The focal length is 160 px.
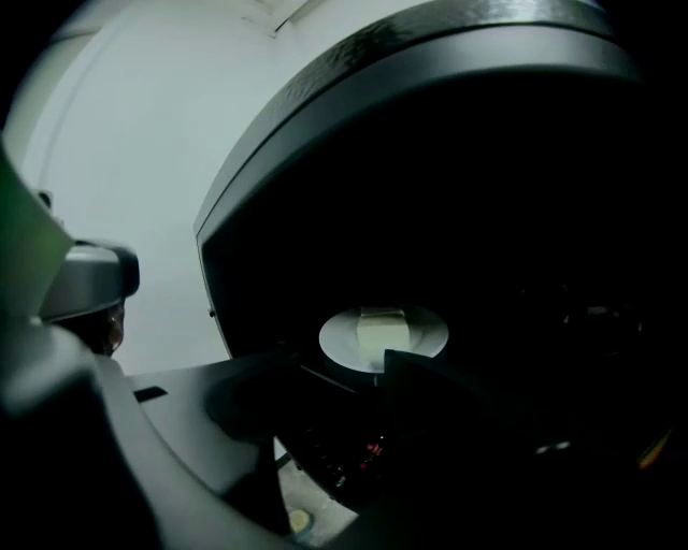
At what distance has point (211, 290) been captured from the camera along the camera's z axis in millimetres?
144

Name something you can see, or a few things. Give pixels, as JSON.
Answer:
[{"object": "white plate", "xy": [425, 338]}]

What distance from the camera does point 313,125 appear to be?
3.6 cm

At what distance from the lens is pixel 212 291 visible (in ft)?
0.476
